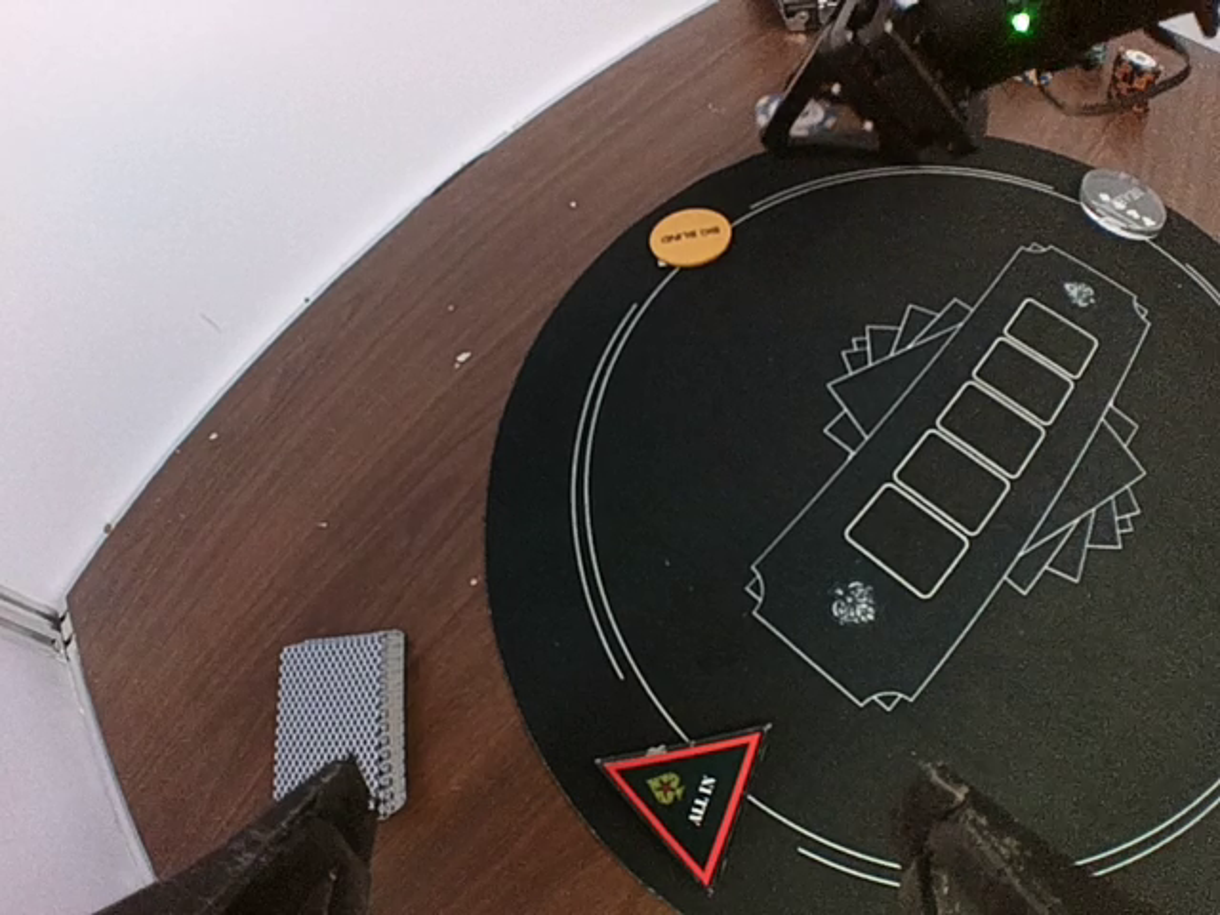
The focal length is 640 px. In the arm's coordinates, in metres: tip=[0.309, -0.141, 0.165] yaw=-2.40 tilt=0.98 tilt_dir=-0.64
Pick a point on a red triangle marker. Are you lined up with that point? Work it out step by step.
Red triangle marker: pixel (689, 790)
Spot straight below the gripper: (733, 811)
Offset right in the picture ≈ -0.016 m
Offset up in the picture ≈ 0.009 m
Picture right, in the arm's axes = (cos(yaw), sin(yaw)) = (cos(-2.40), sin(-2.40)) = (-0.737, -0.675)
Picture up, in the arm's axes = (-sin(yaw), cos(yaw)) = (0.675, -0.737)
Move = offset right × picture right + offset up × picture up = -0.016 × (-0.737, -0.675) + 0.009 × (0.675, -0.737) = (0.018, 0.004) m
New position = tip + move = (0.309, -0.141) + (0.018, 0.004) = (0.327, -0.137) m
Length of the move = √(0.018² + 0.004²) = 0.018 m
Lined up (within 0.02 m)? 0.018 < 0.02, so yes
